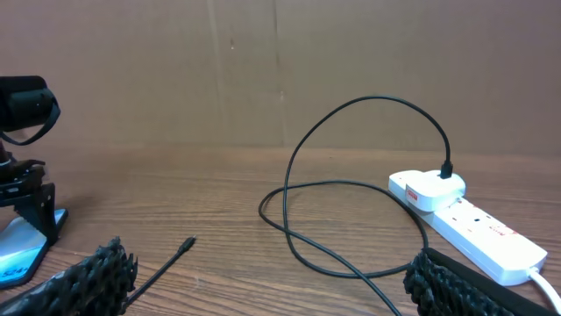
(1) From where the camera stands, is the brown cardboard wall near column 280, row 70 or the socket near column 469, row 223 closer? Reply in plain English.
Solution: The brown cardboard wall near column 280, row 70 and the socket near column 469, row 223 differ in depth, and the closer of them is the socket.
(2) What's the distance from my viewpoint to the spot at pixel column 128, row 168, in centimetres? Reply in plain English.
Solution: The depth of the spot at pixel column 128, row 168 is 62.0 centimetres.
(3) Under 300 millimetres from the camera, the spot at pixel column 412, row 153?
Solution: no
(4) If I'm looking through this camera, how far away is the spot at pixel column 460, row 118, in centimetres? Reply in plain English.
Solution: The camera is separated from the spot at pixel column 460, row 118 by 54.6 centimetres.
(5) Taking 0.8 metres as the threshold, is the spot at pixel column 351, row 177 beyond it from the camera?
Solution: no
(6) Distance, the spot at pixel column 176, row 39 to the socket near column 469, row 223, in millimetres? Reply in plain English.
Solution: A string stretched from the spot at pixel column 176, row 39 to the socket near column 469, row 223 would measure 634 millimetres.
